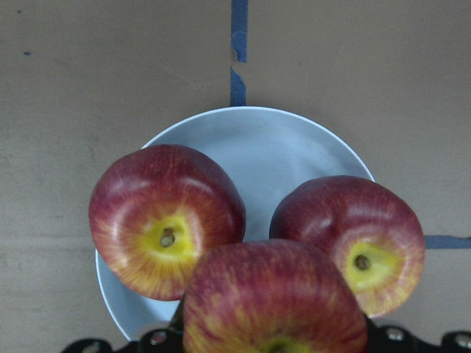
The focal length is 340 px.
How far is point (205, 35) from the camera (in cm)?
20.8
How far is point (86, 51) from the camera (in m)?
0.20
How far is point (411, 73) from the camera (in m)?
0.22
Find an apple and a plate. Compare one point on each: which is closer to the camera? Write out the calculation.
Apple: at (165, 204), depth ~ 15.1 cm
Plate: at (270, 150), depth ~ 21.5 cm
Compare the depths: 15.1 < 21.5
Answer: apple
